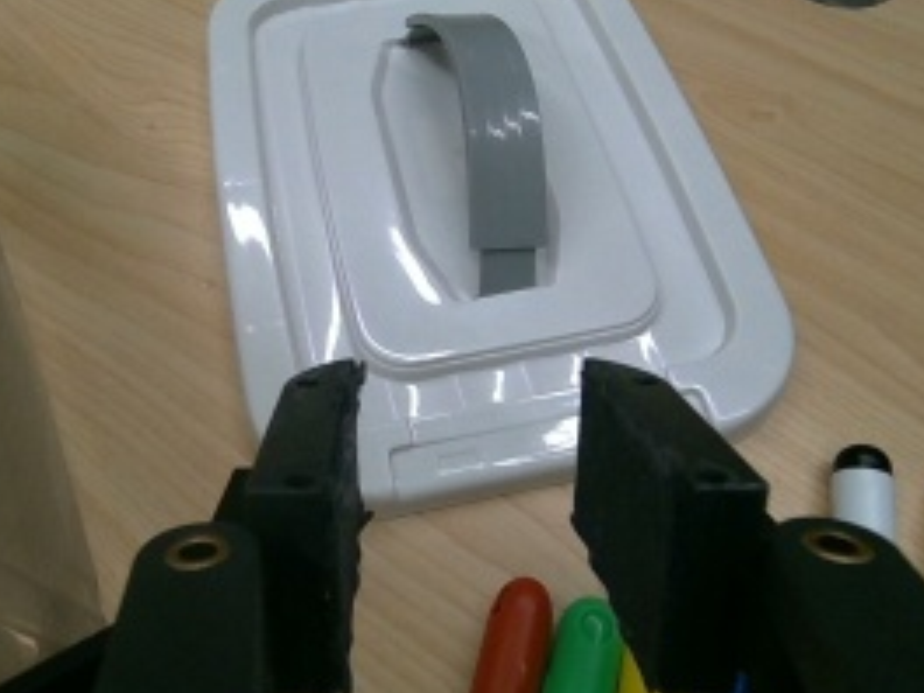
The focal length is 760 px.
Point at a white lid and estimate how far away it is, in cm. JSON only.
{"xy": [337, 117], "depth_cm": 28.0}
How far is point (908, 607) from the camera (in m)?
0.061
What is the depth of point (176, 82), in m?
0.304
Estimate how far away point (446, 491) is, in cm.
21.3
